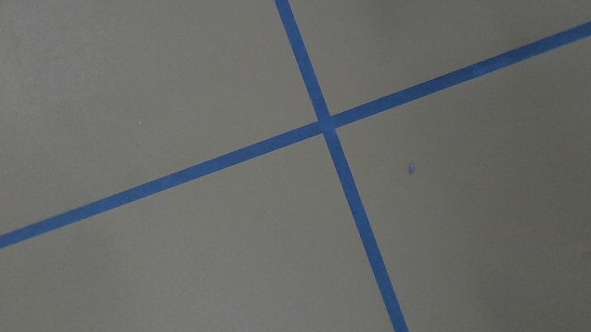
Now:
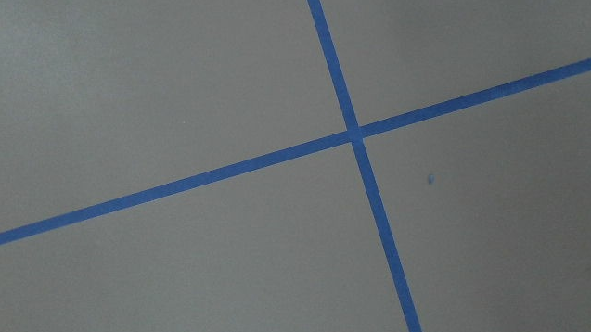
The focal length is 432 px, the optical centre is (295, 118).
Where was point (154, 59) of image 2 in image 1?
[103, 55]
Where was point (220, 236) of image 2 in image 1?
[187, 243]
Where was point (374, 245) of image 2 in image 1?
[353, 243]
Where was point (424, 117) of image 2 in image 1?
[401, 101]
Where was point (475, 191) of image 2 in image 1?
[460, 179]
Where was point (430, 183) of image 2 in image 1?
[410, 172]
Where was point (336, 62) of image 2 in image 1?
[302, 46]
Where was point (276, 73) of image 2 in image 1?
[236, 62]
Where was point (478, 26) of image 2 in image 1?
out of view
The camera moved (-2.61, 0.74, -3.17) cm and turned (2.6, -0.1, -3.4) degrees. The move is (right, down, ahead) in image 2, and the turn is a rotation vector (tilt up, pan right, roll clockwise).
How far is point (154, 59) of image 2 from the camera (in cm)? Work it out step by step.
In image 1: (103, 55)
Lens distortion: small
Without the rotation = (103, 55) rotated by (-2.6, 0.1, 3.4) degrees = (109, 64)
Shift in x = 109 − 154 = -45 px
Pixels from centre = 109 − 295 = -186 px
Depth = (focal length × move right − pixels from centre × move ahead) ÷ shift = (432 × (-2.61) − (-186) × (-3.17)) ÷ (-45) = (-1127.52 − 589.62) ÷ (-45) = -1717.14 ÷ (-45) = 38.2 cm
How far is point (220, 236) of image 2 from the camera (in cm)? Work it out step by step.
In image 1: (187, 243)
Lens distortion: small
Without the rotation = (187, 243) rotated by (-2.6, 0.1, 3.4) degrees = (178, 258)
Shift in x = 178 − 220 = -42 px
Pixels from centre = 178 − 295 = -117 px
Depth = (focal length × move right − pixels from centre × move ahead) ÷ shift = (432 × (-2.61) − (-117) × (-3.17)) ÷ (-42) = (-1127.52 − 370.89) ÷ (-42) = -1498.41 ÷ (-42) = 35.7 cm
